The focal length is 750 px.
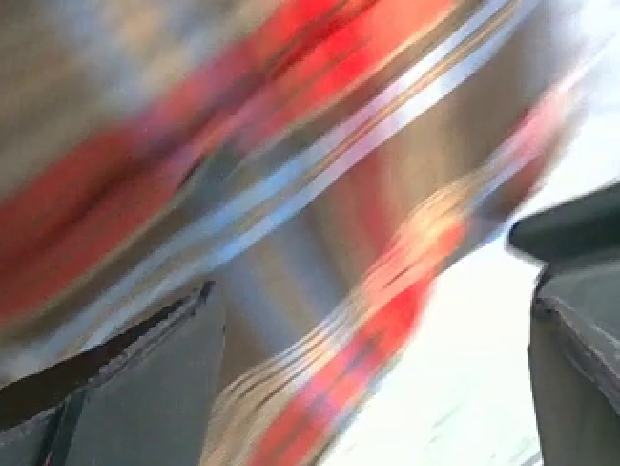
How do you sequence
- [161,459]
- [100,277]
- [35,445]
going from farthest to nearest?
[100,277]
[161,459]
[35,445]

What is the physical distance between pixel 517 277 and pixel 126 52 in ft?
0.826

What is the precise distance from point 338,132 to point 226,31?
0.057m

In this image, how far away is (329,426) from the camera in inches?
11.85

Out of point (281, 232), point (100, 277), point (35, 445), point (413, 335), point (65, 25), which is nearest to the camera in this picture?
point (35, 445)

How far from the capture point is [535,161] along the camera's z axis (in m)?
0.344

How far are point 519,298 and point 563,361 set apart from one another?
0.283m

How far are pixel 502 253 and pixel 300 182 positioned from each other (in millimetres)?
151

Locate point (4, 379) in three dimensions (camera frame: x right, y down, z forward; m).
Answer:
(-0.075, 0.036, 0.195)

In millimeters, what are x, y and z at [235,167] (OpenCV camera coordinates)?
(-21, -19, 220)

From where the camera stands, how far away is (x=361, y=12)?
0.763 feet

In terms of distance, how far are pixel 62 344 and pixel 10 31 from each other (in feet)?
0.263

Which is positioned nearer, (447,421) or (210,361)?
(210,361)

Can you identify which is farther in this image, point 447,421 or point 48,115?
point 447,421

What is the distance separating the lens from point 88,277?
0.200 meters

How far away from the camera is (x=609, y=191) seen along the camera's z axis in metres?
0.249

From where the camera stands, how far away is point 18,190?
0.179 metres

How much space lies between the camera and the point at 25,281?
0.620 ft

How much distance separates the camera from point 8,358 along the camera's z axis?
0.194 m

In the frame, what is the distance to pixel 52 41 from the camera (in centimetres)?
17.2

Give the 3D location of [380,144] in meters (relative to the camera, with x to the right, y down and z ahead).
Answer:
(0.025, -0.031, 0.261)
